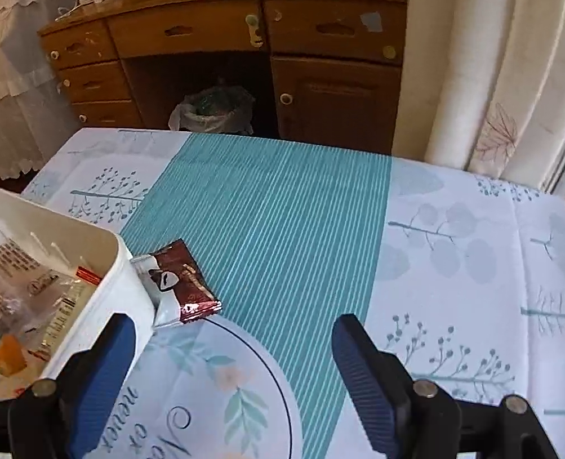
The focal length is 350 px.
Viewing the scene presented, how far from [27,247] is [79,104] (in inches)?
42.47

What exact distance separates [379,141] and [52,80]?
4.025 feet

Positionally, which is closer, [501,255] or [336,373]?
[336,373]

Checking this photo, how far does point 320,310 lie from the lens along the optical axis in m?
0.247

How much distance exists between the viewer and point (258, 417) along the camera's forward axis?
7.89 inches

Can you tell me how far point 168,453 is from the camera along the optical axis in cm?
18.3

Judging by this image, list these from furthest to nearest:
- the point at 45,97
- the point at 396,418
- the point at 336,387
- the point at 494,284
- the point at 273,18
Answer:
the point at 45,97 > the point at 273,18 > the point at 494,284 > the point at 336,387 > the point at 396,418

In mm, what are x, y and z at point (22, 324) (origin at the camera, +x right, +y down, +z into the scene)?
(-201, 77, 206)

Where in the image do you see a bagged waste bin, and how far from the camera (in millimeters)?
[213,110], 1229 millimeters

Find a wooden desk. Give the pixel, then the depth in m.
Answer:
(232, 31), 0.760 m

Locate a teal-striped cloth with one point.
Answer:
(289, 206)

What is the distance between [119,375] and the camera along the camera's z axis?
0.303ft

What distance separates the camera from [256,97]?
4.221 feet

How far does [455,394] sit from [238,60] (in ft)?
4.324

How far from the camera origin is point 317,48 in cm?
74.6

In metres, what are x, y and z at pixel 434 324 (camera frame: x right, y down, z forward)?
(0.115, 0.069, 0.232)

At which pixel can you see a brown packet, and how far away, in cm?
(185,285), 25.0 cm

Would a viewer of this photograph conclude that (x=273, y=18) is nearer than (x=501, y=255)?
No

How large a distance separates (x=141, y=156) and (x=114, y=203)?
0.253 ft

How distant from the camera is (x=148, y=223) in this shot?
0.310 m

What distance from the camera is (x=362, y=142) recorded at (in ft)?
3.006
